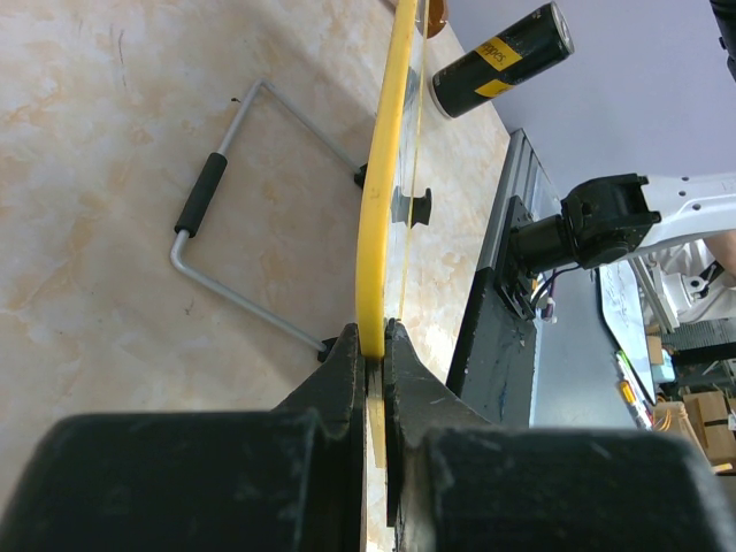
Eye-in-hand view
1. So which is further, the spot at 422,190 or the spot at 253,489?
(a) the spot at 422,190 (b) the spot at 253,489
a
2. So which is further, the spot at 183,216 or the spot at 553,240?
(a) the spot at 183,216 (b) the spot at 553,240
b
3. So which is further, the spot at 445,204 or the spot at 544,171?
(a) the spot at 544,171 (b) the spot at 445,204
a
4. What is the distance between the camera and the spot at 645,355?
(a) 214 cm (b) 103 cm (c) 445 cm (d) 49 cm
b
5. I'd like to know the distance between the spot at 645,355 and the spot at 445,204.
(a) 8 cm (b) 83 cm (c) 18 cm (d) 38 cm
b
